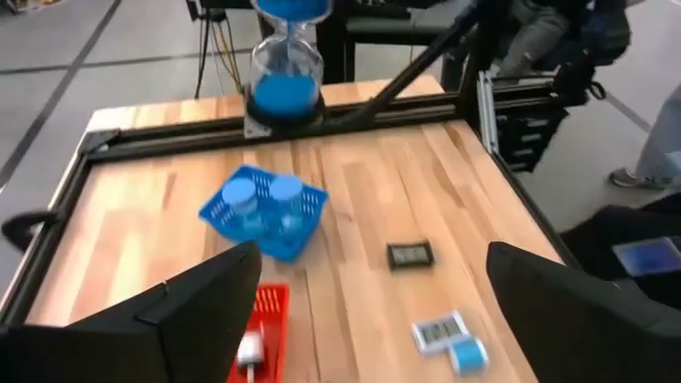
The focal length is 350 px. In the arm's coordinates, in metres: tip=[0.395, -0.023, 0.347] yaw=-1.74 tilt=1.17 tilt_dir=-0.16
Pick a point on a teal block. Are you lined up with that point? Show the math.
Teal block: pixel (468, 356)
Where the gripper would land if lowered straight down: below the image
Offset right in the image ≈ 0.143 m
Offset up in the image ≈ 0.114 m
Image right, in the arm's axes = (cos(yaw), sin(yaw)) = (cos(-1.74), sin(-1.74)) = (-0.168, -0.986)
Image up, in the arm's axes = (-sin(yaw), cos(yaw)) = (0.986, -0.168)
Move = offset right × image right + offset up × image up = 0.143 × (-0.168, -0.986) + 0.114 × (0.986, -0.168) = (0.088, -0.160) m
Target = tip + move = (0.395, -0.023) + (0.088, -0.160) = (0.483, -0.183) m
Length of the move = √(0.088² + (-0.160)²) = 0.183 m
Lined up (within 0.02 m)? 0.183 ≥ 0.02, so no
